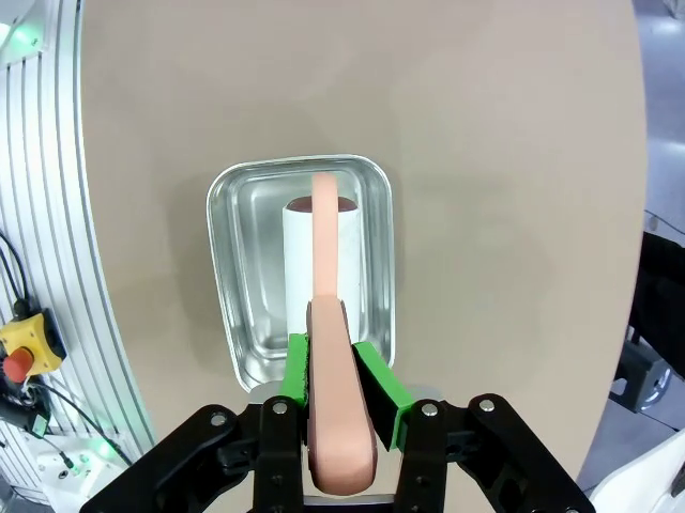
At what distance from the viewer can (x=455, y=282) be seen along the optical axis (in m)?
0.354

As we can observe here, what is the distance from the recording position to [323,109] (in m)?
0.294

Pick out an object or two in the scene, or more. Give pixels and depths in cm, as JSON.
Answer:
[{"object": "steel pan", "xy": [242, 278], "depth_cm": 31.7}, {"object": "lint roller", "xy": [325, 278], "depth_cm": 17.3}]

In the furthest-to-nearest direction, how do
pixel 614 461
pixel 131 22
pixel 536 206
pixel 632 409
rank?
pixel 614 461, pixel 632 409, pixel 536 206, pixel 131 22

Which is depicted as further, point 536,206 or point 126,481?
point 536,206

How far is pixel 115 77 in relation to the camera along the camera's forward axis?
25.6cm

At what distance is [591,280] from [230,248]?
15.22 inches

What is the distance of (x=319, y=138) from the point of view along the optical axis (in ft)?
0.983

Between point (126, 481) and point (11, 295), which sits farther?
point (11, 295)

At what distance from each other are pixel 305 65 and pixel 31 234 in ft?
1.413

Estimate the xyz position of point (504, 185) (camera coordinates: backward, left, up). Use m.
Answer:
(-0.335, -0.150, 0.073)

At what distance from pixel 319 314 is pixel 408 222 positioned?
0.194 m

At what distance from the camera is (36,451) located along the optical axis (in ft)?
1.601

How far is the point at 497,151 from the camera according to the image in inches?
12.79

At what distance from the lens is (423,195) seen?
32.6 cm

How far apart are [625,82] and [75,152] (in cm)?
66.6

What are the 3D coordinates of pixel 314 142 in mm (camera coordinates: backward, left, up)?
(-300, 24, 97)

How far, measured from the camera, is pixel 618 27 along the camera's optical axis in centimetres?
30.4
